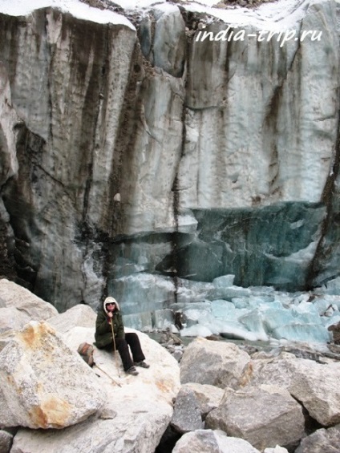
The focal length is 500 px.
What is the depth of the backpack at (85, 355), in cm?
521.9
